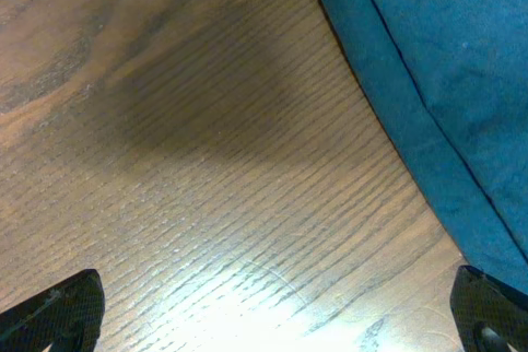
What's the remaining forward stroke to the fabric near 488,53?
118 mm
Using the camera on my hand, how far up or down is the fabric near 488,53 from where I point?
up 50 mm
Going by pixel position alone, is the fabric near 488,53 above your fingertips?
yes
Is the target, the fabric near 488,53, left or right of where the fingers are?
right
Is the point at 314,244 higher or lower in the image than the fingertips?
higher
